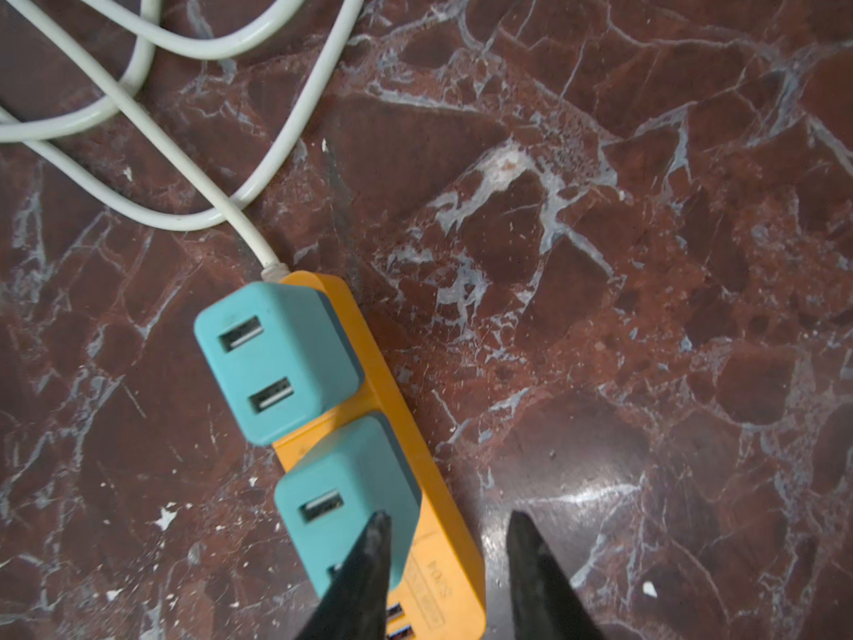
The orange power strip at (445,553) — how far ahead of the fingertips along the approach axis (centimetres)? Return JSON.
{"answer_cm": 3}
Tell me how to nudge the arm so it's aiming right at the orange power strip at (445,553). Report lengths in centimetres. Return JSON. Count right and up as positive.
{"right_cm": 0, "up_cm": -6}
